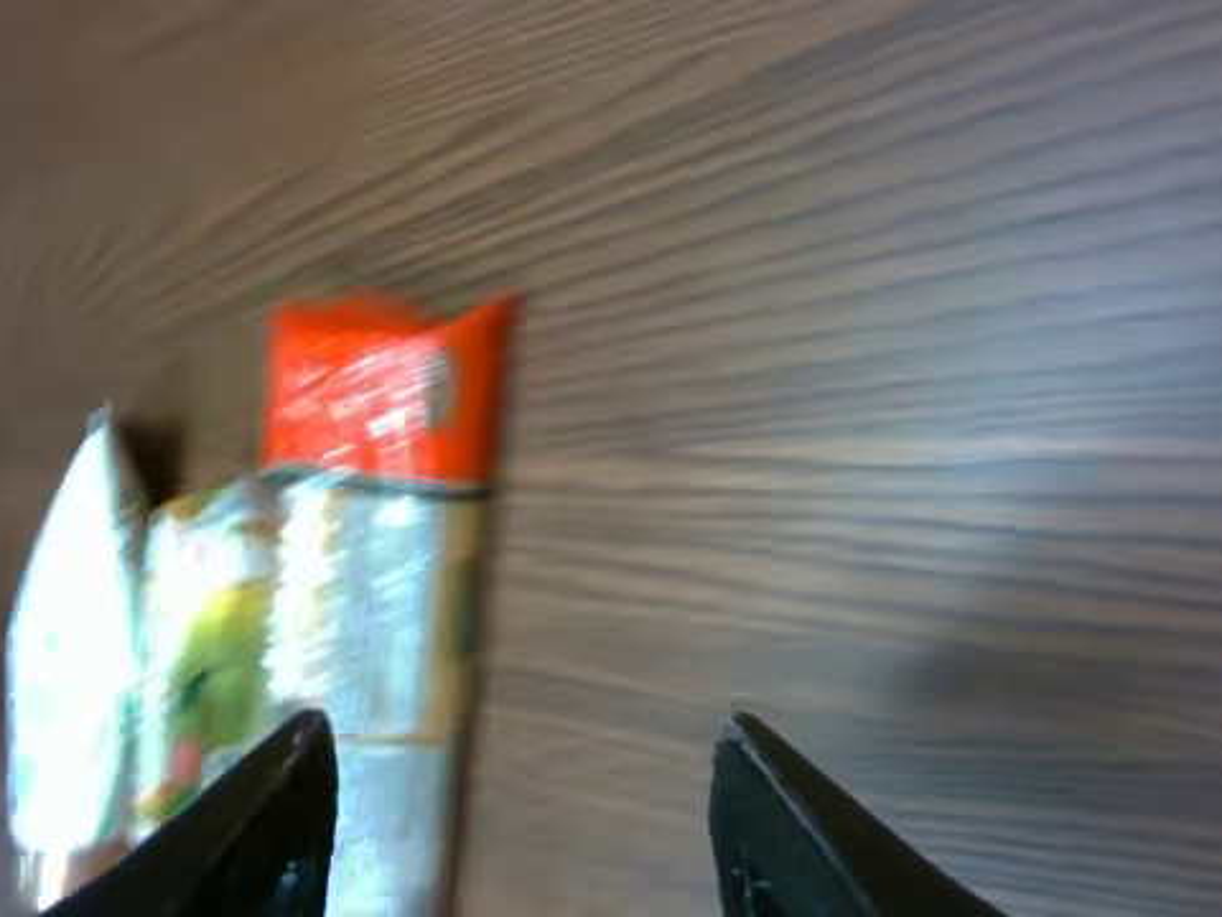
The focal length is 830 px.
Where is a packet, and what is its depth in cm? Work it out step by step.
Location: (388, 378)
Edge pixels: (275, 593), (475, 612)
Size in the image = sqrt((475 - 275)^2 + (612 - 593)^2) = 201 px
True size: about 6.6 cm
Depth = focal length * true size / size in the image = 830 * 6.6 / 201 = 27.3 cm
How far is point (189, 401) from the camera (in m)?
0.376
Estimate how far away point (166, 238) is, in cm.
39.2
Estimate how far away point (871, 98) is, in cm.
22.5
